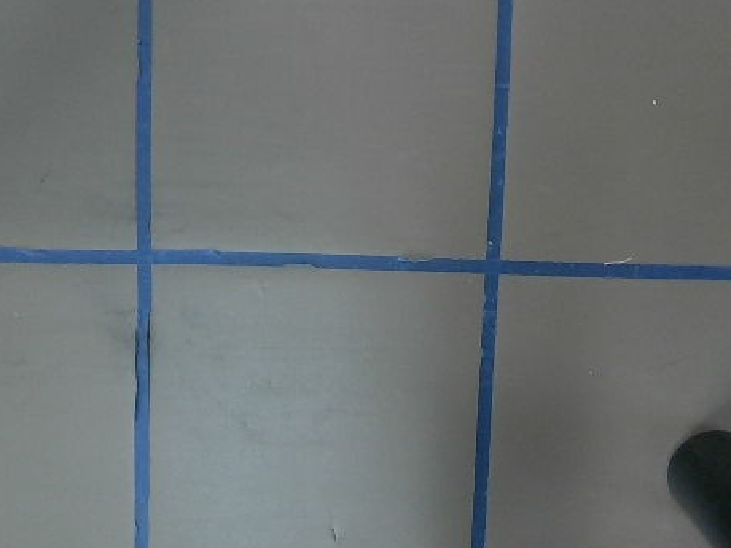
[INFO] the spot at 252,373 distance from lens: 51 cm.
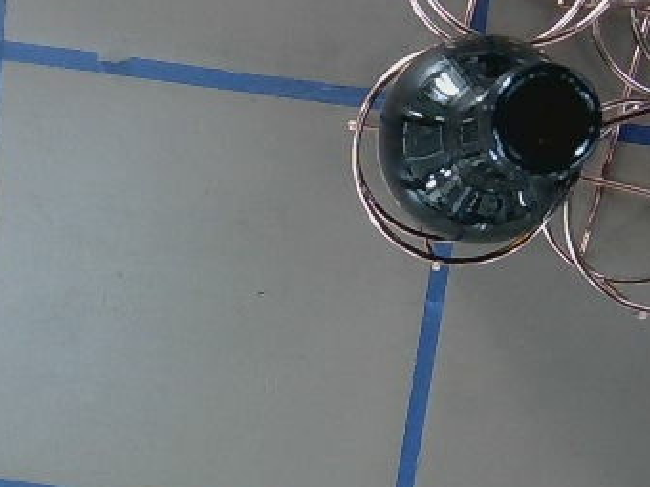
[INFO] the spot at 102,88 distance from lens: 46 cm.
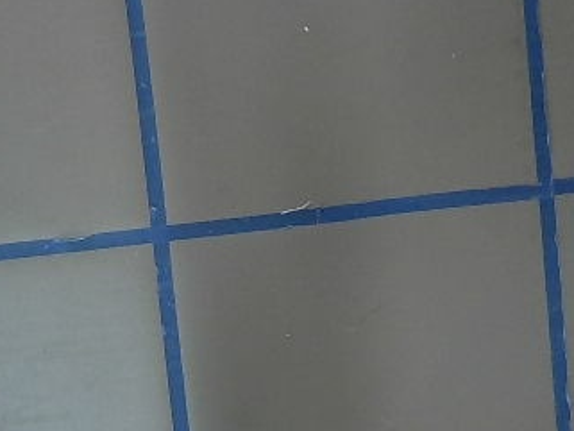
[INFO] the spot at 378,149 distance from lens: 52 cm.
